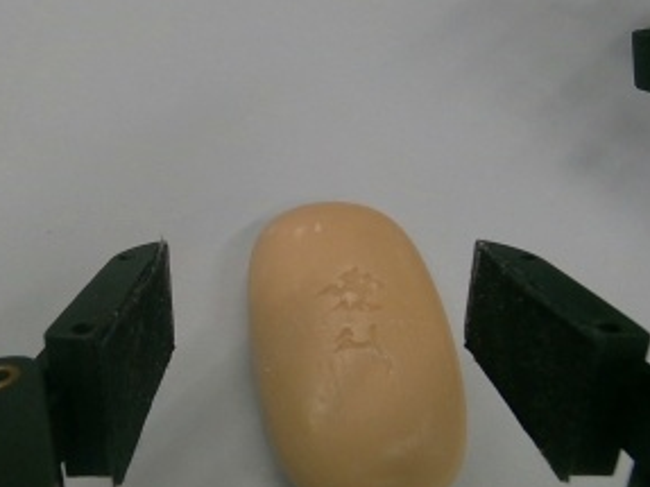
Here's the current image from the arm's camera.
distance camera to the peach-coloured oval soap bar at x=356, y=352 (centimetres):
12.9
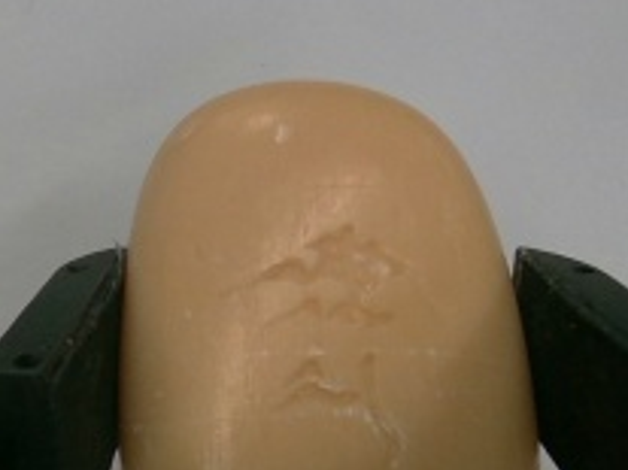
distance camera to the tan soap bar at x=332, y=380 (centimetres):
7.5
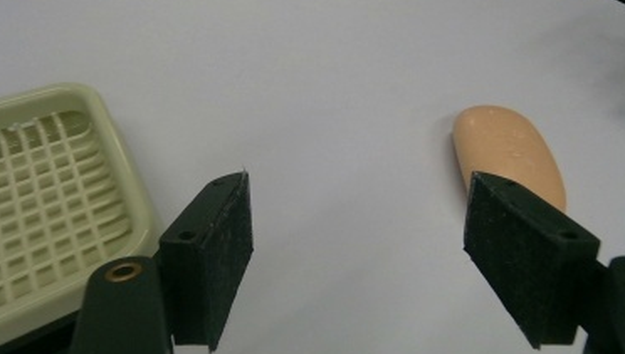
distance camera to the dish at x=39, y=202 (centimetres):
17.1
